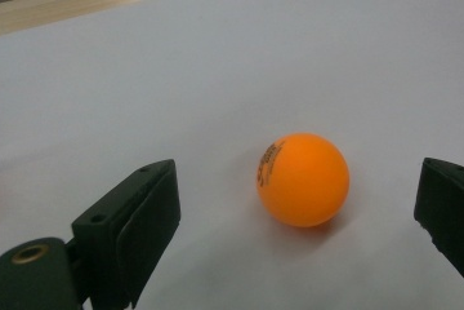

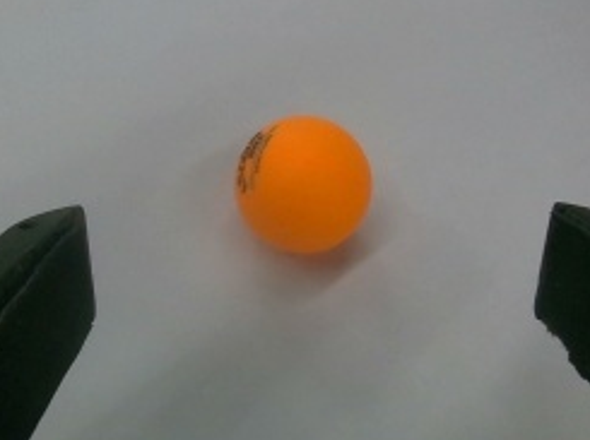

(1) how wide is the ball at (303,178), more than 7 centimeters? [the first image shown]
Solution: no
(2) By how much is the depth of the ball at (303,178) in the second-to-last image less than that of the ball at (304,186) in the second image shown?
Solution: 3.2 centimeters
